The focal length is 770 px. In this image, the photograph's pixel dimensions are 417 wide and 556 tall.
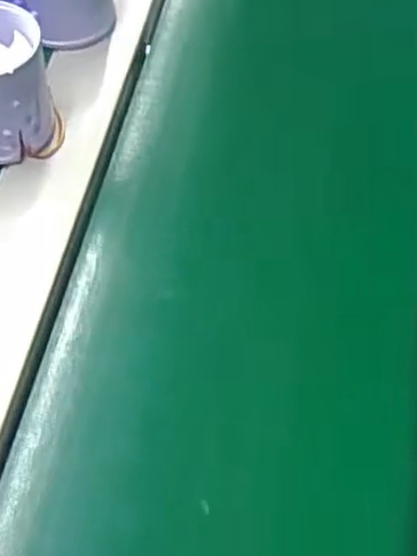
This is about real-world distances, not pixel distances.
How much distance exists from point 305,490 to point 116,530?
12.03 inches

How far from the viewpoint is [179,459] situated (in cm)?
121.1

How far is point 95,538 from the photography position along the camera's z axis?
3.980 feet

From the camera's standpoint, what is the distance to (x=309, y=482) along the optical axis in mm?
1181

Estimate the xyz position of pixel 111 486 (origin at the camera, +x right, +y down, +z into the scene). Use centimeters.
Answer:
(-16.1, 34.5, 126.3)

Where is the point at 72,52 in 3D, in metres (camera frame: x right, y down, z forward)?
(-0.073, -0.120, 0.407)

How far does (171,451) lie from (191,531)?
12.7cm

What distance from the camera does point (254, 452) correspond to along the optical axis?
1192 millimetres

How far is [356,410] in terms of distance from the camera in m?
1.176

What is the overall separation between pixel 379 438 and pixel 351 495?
0.091 meters

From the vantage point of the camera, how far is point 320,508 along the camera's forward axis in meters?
1.119

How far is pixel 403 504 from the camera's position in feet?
3.537

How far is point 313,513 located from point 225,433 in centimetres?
18.7

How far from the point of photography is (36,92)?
336 mm

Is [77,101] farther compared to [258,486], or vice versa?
[258,486]

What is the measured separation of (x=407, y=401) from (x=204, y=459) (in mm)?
321

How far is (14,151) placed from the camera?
35.3cm

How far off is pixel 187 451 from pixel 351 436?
25.2 cm

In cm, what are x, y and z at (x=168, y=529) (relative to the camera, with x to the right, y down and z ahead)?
(-6.4, 39.9, 122.1)
